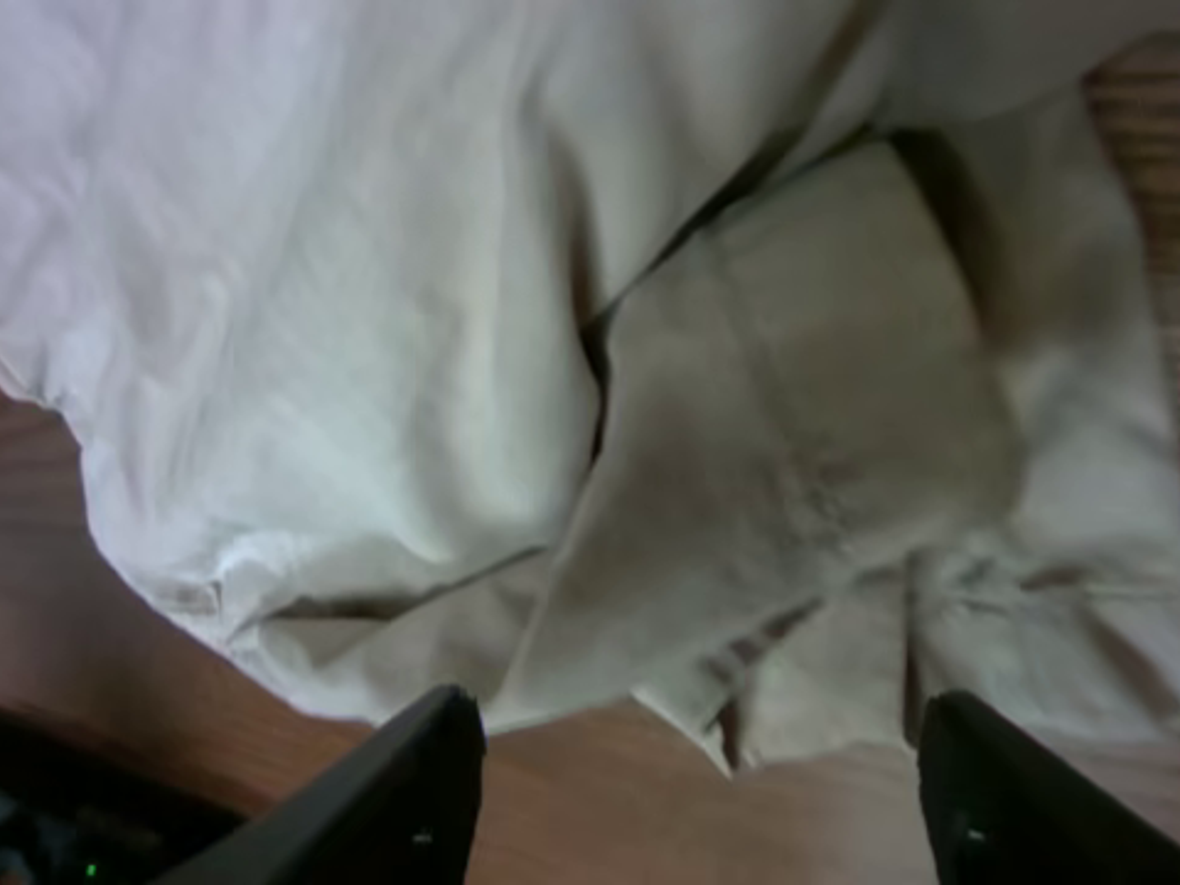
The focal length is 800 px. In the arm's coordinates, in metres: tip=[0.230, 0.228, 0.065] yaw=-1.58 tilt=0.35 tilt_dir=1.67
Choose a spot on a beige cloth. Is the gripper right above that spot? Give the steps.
Beige cloth: at (298, 212)
Going straight down, the gripper lands at: (782, 556)
Error right in the image ≈ -0.097 m
Error up in the image ≈ 0.045 m
Image right, in the arm's axes = (cos(yaw), sin(yaw)) = (cos(-1.58), sin(-1.58)) = (-0.009, -1.000)
Image up, in the arm's axes = (-sin(yaw), cos(yaw)) = (1.000, -0.009)
Move = error right × image right + error up × image up = -0.097 × (-0.009, -1.000) + 0.045 × (1.000, -0.009) = (0.046, 0.097) m
Goal = tip + move = (0.230, 0.228) + (0.046, 0.097) = (0.276, 0.325) m
Distance to move = √(0.046² + 0.097²) = 0.107 m
Lined up (within 0.02 m)? 0.107 ≥ 0.02, so no
